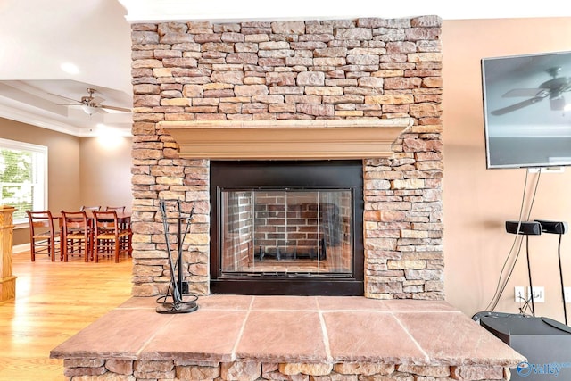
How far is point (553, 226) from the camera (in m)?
1.875
